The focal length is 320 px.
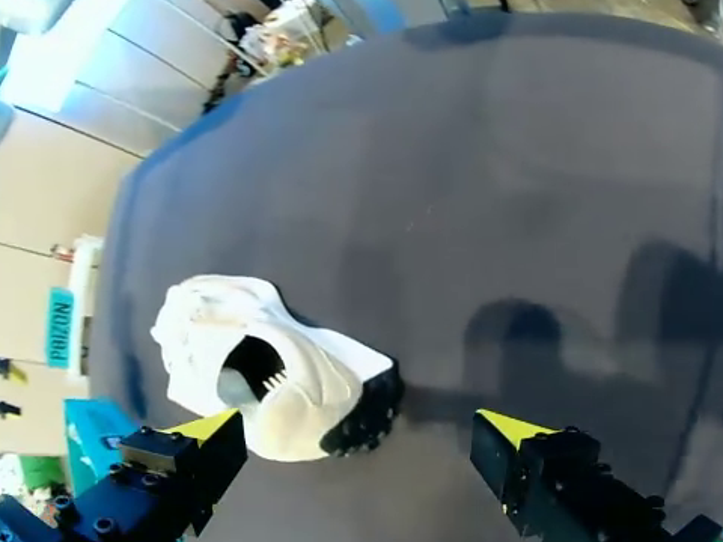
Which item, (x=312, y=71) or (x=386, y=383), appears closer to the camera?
(x=386, y=383)

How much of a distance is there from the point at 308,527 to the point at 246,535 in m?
0.119

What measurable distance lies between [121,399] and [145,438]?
0.691 meters

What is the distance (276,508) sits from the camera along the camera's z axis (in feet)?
0.870

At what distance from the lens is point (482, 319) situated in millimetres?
219

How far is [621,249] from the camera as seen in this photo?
0.578 ft

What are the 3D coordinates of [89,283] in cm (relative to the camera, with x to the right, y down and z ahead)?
(-161.2, 3.7, 137.9)

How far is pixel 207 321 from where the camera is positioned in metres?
0.229

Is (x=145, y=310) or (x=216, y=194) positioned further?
(x=145, y=310)

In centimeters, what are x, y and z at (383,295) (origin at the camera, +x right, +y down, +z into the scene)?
(1.8, 2.1, 26.4)

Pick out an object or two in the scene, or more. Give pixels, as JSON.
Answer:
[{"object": "shoe", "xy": [267, 372]}]

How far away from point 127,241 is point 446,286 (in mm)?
750

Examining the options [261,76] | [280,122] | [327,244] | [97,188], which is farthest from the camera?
[261,76]

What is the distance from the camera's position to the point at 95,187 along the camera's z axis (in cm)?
147.8

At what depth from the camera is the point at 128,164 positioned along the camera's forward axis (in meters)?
1.660

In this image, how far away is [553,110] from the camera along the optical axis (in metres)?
0.221

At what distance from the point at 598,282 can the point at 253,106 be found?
0.512 meters

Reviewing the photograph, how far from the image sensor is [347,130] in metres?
0.329
